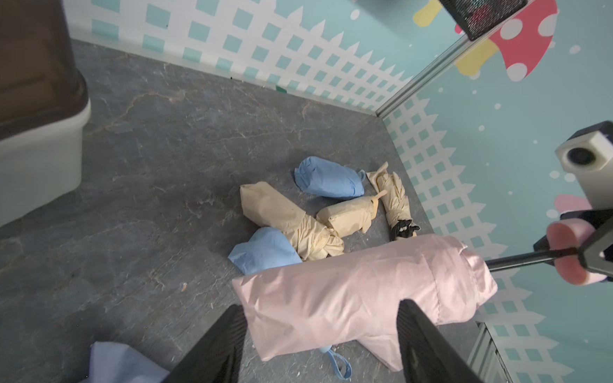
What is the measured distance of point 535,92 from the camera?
56.3 cm

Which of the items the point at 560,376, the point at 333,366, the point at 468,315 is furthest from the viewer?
the point at 560,376

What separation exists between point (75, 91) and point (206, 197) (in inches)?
7.53

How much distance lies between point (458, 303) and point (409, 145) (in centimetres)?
72.6

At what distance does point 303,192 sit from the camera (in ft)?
1.499

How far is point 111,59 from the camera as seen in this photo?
0.339 meters

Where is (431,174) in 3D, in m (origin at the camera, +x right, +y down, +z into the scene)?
(0.425, -0.055, 0.769)

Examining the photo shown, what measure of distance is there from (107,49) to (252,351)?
433 mm

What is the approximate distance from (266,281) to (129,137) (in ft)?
0.918

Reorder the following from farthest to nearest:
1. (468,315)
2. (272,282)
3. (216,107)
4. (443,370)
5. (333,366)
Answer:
1. (216,107)
2. (333,366)
3. (468,315)
4. (272,282)
5. (443,370)

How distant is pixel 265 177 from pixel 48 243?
0.259m

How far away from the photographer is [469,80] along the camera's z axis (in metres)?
0.668

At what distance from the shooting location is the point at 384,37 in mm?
565

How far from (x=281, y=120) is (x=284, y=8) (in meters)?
0.188

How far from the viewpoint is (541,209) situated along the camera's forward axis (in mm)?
571

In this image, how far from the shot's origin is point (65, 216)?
24.8cm

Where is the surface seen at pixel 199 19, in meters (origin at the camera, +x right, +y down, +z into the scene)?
(-0.177, -0.269, 0.393)

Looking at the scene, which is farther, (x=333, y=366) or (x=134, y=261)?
(x=333, y=366)

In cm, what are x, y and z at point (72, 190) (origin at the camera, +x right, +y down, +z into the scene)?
(-23.7, -0.2, 25.2)

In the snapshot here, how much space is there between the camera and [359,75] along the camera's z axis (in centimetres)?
66.5

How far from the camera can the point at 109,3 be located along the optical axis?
34.0 centimetres

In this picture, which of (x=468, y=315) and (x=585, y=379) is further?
(x=585, y=379)
